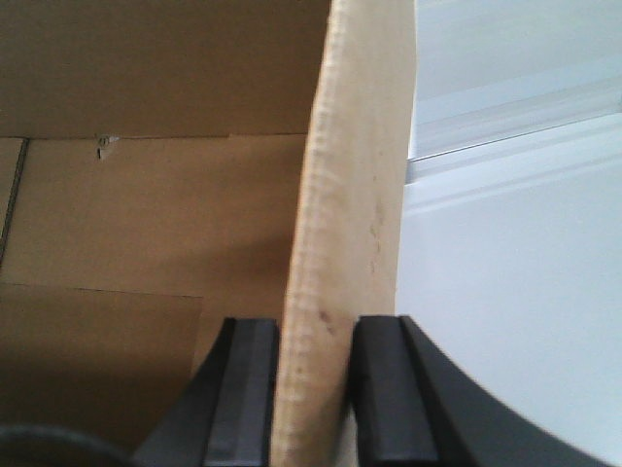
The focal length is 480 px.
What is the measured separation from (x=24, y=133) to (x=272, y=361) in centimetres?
42.0

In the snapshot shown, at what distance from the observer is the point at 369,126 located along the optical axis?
0.12 m

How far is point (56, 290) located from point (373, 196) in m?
0.34

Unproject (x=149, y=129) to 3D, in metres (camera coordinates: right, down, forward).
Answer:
(-0.130, -0.072, 0.391)

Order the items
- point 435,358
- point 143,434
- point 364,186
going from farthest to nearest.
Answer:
point 143,434, point 364,186, point 435,358

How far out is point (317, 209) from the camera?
87 millimetres

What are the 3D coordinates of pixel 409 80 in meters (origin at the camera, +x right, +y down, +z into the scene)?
(0.048, -0.067, 0.232)

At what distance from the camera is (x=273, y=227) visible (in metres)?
0.36

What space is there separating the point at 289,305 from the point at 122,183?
0.35 meters

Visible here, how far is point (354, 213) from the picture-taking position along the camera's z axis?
0.10 m

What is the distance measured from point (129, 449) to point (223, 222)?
6.57 inches

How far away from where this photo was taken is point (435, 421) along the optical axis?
0.07m

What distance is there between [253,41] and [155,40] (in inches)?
2.29

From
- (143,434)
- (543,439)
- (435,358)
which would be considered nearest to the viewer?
(543,439)

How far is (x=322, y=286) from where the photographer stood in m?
0.09

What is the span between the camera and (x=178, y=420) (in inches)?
2.93

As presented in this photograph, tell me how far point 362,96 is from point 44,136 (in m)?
0.40

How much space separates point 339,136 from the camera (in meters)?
0.09

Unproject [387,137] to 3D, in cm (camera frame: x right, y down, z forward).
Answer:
(2.5, -2.6, 15.3)

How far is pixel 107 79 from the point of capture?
1.056 ft

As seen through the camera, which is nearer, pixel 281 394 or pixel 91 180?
pixel 281 394

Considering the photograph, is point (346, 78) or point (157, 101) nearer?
point (346, 78)

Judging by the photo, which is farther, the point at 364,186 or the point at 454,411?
the point at 364,186
